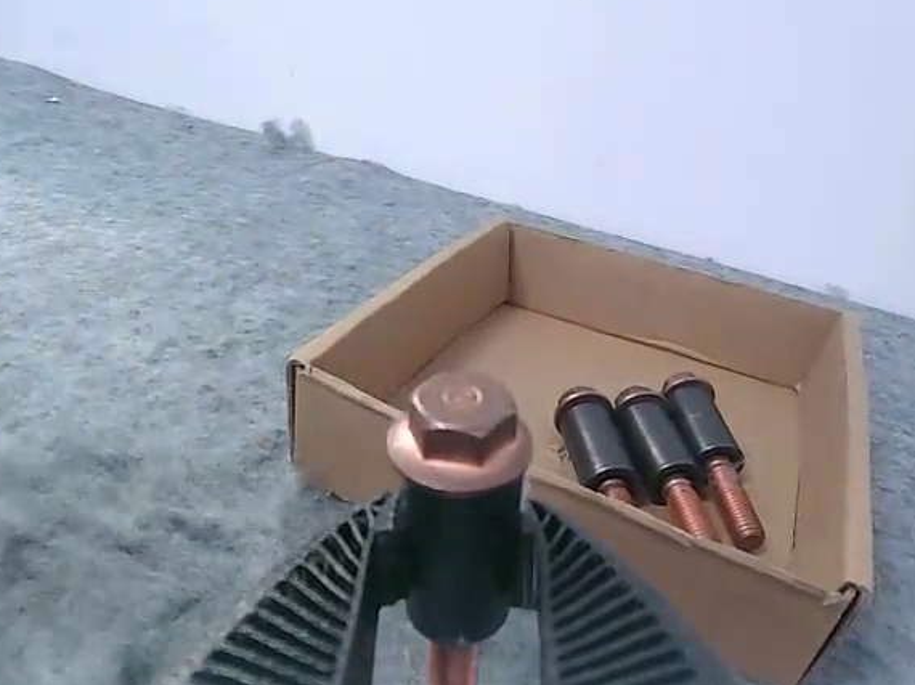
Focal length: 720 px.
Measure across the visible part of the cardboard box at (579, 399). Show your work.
Real size ≈ 20.0 cm
Opposite edges: (366, 304), (871, 529)
Size in pixels = √((871 - 366)² + (529 - 304)²) = 553 px
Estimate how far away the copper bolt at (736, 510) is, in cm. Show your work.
Real size ≈ 4.1 cm
Opposite edges: (713, 458), (754, 549)
Size in pixels = √((754 - 713)² + (549 - 458)²) = 100 px
Depth = focal length × real size / size in pixels = 720 × 4.1 / 100 = 29.5 cm
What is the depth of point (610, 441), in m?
0.298
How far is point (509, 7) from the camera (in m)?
0.518
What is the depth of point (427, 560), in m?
0.118
